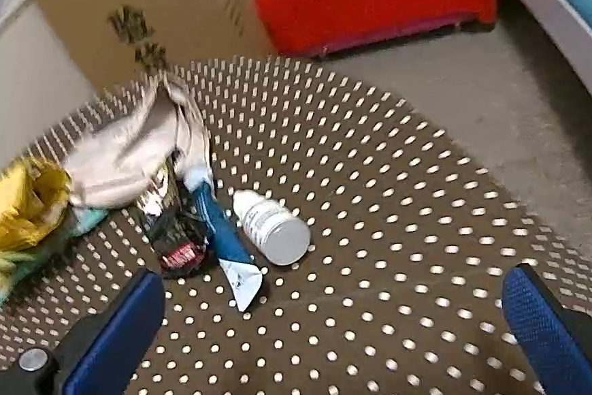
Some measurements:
Operator: Is the yellow bag @ x=15, y=202 to the right of the crumpled beige paper bag @ x=135, y=141 or to the left of it, in the image?
Robot: left
Operator: If the crumpled beige paper bag @ x=135, y=141 stays put, which way does the blue-white tube go to reach it, right or left?
Robot: left
Operator: Take the white bottle as the reference point: in the frame, is the crumpled beige paper bag @ x=135, y=141 up or down from it?
Robot: up
Operator: Image-space vertical direction of the dark snack wrapper relative to the crumpled beige paper bag @ x=135, y=141: up or down?
Robot: down
Operator: When the white bottle is moved to the yellow bag @ x=15, y=202, does it go right or left in the photo?
Robot: left
Operator: In this wrist-camera shot, is the dark snack wrapper to the right or the left of the yellow bag @ x=15, y=202?
Robot: right
Operator: Is the white bottle skinnier than 2in? Return a boolean.
Robot: true
